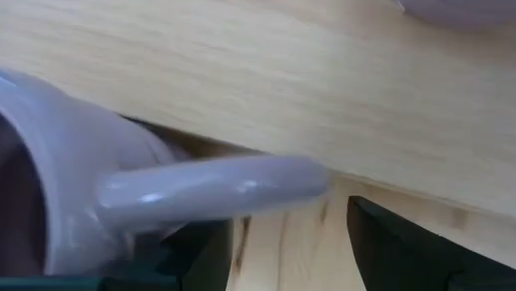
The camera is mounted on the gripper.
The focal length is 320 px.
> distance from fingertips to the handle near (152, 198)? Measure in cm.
5.8 centimetres.
